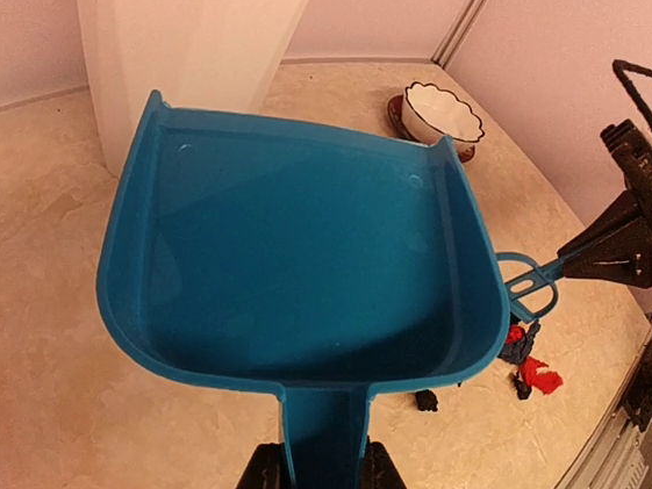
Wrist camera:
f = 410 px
Question: Which is nearest the camera out of the point at (278, 55) and the point at (557, 20)? Answer in a sentence.
Answer: That would be the point at (278, 55).

Question: how far away is the point at (236, 7) from the camera in this shot
A rough figure will do. Tell me briefly.
Answer: 24 cm from the camera.

Question: how about the point at (282, 387), is it farther than 5.8 cm from the camera
Return a boolean.
Answer: True

Question: Which one is more distant from the lens: the point at (327, 390) or the point at (167, 69)? Tell me briefly.
Answer: Looks like the point at (167, 69).

Question: Can you tell if the point at (176, 79) is more than 20 cm away from the camera? Return a boolean.
Answer: True

